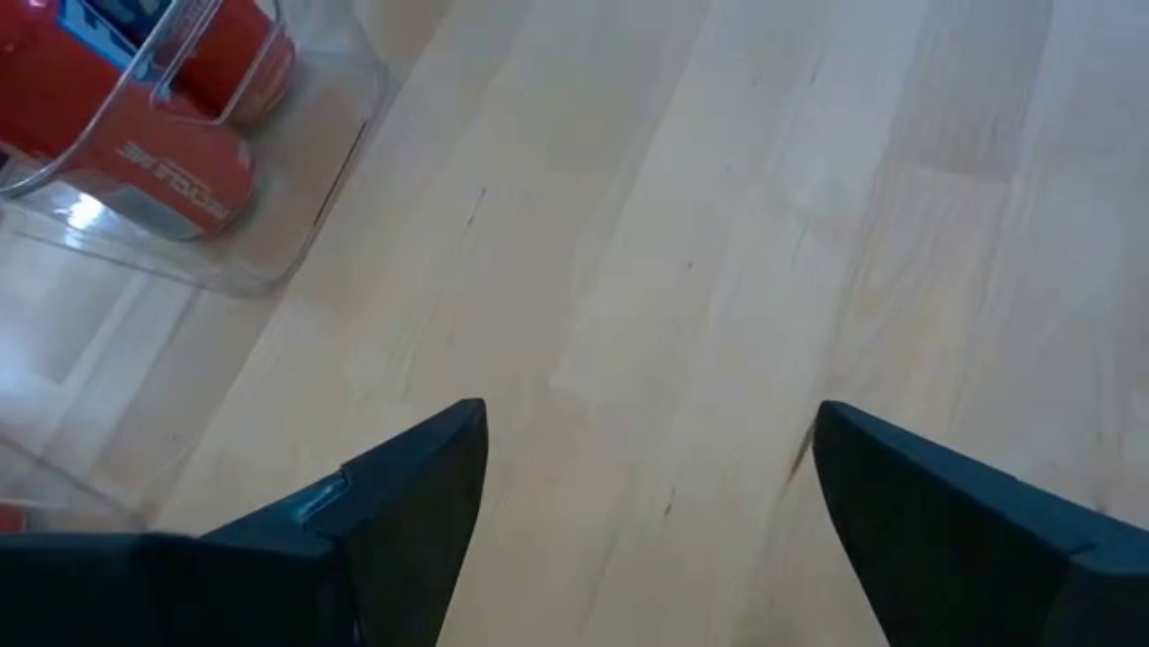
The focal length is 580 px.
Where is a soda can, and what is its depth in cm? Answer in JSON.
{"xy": [166, 168], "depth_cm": 24.9}
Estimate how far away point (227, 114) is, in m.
0.283
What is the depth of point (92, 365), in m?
0.276
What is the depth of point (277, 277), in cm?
27.3
